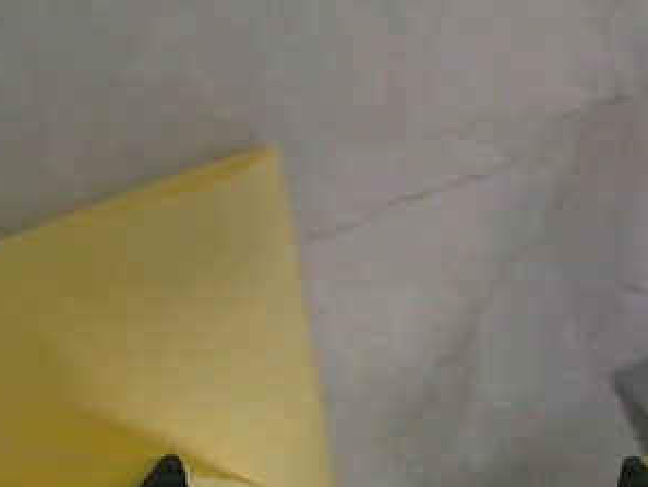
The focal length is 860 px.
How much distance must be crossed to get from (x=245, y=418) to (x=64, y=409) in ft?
0.095

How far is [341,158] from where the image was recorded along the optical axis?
0.435ft

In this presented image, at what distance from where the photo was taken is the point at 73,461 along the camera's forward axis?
11.2 cm

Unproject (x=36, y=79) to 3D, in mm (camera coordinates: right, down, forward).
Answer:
(-33, -19, 101)

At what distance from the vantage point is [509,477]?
0.583 ft

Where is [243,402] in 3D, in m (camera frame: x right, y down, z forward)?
(-0.012, 0.023, 0.129)

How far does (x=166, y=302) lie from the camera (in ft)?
0.386

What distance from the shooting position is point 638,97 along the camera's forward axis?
18.5 cm

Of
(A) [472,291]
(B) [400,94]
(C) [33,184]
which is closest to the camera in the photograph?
(C) [33,184]

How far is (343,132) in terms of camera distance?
0.432 ft

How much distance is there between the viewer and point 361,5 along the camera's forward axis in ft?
0.424

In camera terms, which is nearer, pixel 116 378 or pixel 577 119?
pixel 116 378

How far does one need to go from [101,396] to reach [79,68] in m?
0.041

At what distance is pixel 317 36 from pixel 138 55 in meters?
0.029

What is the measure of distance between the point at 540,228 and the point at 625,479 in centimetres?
8.5

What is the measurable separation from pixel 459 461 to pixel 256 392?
54 millimetres

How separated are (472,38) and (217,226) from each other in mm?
59

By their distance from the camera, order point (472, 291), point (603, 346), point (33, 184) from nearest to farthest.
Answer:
point (33, 184)
point (472, 291)
point (603, 346)

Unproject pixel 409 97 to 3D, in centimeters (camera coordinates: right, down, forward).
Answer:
(1.4, -2.4, 14.0)

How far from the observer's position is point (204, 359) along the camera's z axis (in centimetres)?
12.3

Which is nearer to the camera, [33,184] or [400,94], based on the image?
[33,184]

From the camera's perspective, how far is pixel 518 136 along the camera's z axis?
0.524 ft

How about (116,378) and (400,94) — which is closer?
(116,378)
